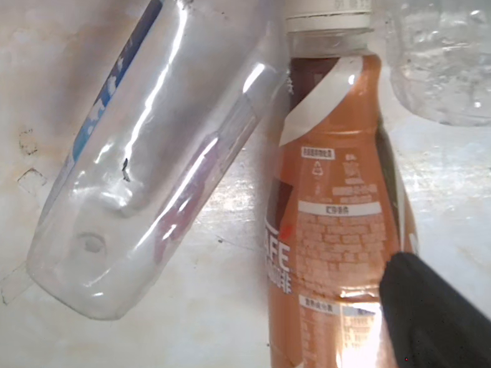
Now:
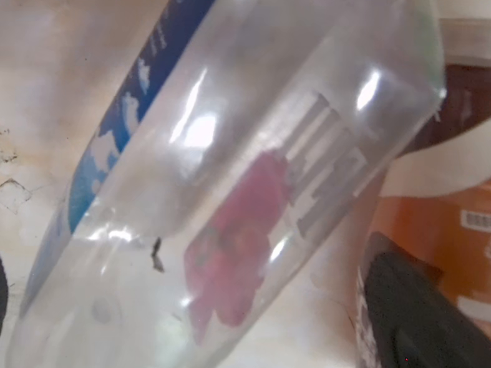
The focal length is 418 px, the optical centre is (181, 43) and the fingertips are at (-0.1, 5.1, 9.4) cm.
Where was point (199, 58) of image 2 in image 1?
[147, 52]
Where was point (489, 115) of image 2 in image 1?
[314, 87]
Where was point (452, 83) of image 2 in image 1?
[294, 69]
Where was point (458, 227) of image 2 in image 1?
[299, 157]
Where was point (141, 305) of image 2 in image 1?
[116, 219]
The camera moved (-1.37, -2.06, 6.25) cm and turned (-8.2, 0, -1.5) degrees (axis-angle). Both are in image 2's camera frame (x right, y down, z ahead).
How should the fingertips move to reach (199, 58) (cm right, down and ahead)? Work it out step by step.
In image 1: (147, 52)
Lens distortion: small
With the camera's turn undone = (147, 52) rotated by (8.2, 0, 1.5) degrees = (147, -9)
Shift in y = -9 - 58 = -67 px
Pixels from centre = -9 - 43 = -52 px
Depth = (focal length * move down - pixels from centre * move ahead) / shift = (418 * (-2.06) - (-52) * 6.25) / (-67) = (-861.08 - (-325)) / (-67) = -536.08 / (-67) = 8.0 cm
Right of the camera = (x - centre x) * depth / focal length = (199 - 181) * 8.0 / 418 = 0.3 cm
Down from the camera = (y - centre y) * depth / focal length = (58 - 43) * 8.0 / 418 = 0.3 cm
From the fingertips = (right, down, depth) - fingertips = (0.3, 0.3, 8.0) - (-0.1, 5.1, 9.4) = (0.4, -4.8, -1.4) cm
Is that point where the fingertips would close? no
